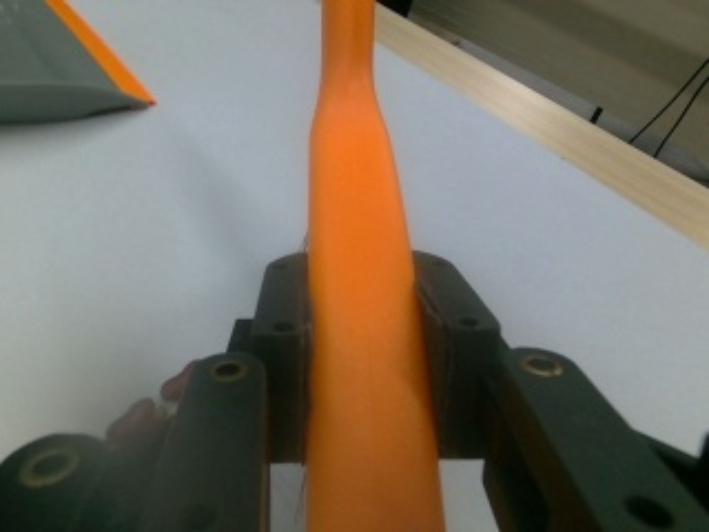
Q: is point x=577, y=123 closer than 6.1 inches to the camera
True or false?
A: False.
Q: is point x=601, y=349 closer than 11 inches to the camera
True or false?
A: True.
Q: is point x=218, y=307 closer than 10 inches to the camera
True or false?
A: True.
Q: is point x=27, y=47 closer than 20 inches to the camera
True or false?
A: True.
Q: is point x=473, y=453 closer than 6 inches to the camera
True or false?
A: True.
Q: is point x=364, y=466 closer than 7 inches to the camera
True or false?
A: True.
